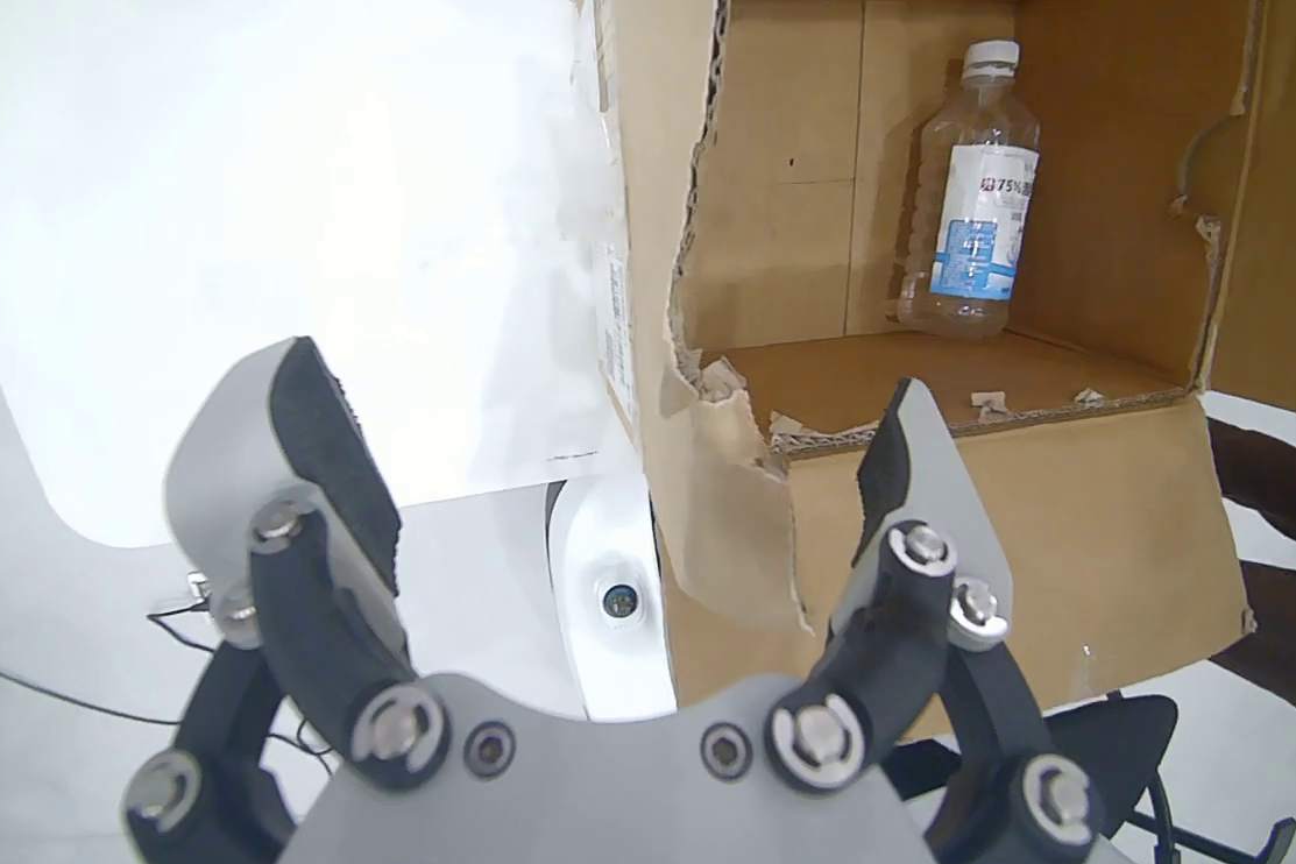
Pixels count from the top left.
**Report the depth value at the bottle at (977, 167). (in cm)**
That's 32.3 cm.

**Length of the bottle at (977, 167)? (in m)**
It's about 0.182 m long.

